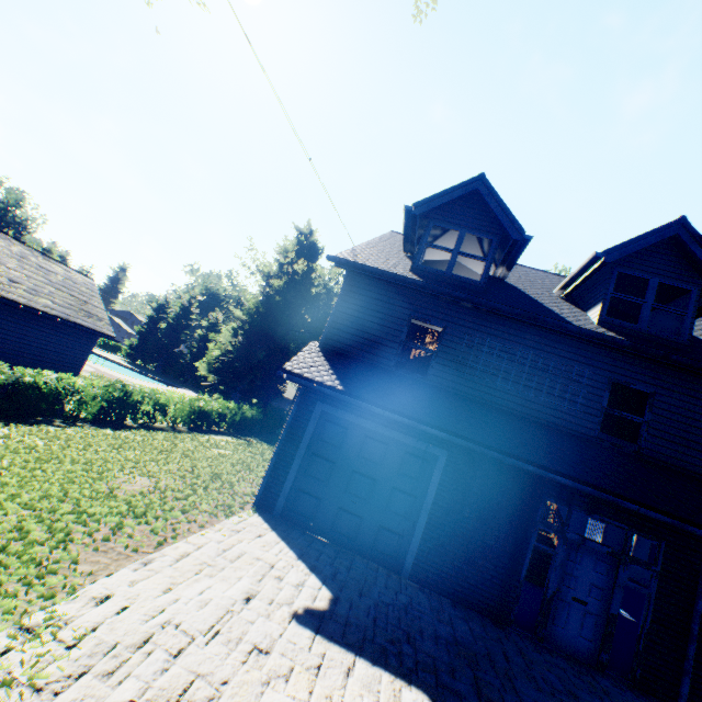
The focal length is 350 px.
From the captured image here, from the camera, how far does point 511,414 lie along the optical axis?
8.49m

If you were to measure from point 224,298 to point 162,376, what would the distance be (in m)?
29.3

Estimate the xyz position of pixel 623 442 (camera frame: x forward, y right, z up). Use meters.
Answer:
(16.95, 13.17, -4.42)

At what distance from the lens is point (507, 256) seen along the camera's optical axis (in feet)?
33.2

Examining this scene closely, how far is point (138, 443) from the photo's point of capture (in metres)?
11.9

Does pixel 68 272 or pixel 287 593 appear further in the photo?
pixel 68 272

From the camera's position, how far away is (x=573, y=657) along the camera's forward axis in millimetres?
7277

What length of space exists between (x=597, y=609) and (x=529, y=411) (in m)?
4.26

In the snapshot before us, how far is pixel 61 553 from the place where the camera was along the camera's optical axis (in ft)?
14.6

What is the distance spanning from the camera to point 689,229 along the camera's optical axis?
866 cm

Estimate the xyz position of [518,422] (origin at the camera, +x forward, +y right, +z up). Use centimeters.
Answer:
(822, 392, -168)

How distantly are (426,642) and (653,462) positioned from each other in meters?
6.40

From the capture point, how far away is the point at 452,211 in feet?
33.9

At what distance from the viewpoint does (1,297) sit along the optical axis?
12359 mm

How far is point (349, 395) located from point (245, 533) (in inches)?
138

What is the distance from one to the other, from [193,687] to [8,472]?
6482 mm

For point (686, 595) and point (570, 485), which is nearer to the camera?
point (570, 485)

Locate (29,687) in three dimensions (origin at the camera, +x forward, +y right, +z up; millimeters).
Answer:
(2891, -2651, -2769)

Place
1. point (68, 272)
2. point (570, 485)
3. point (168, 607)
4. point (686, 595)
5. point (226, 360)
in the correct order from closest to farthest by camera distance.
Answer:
point (168, 607) → point (570, 485) → point (686, 595) → point (68, 272) → point (226, 360)

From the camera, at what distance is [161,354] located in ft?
173

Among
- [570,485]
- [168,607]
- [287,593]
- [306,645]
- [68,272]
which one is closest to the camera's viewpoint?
[168,607]

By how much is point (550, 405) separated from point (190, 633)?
8239 mm

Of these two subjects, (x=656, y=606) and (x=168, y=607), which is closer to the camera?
(x=168, y=607)
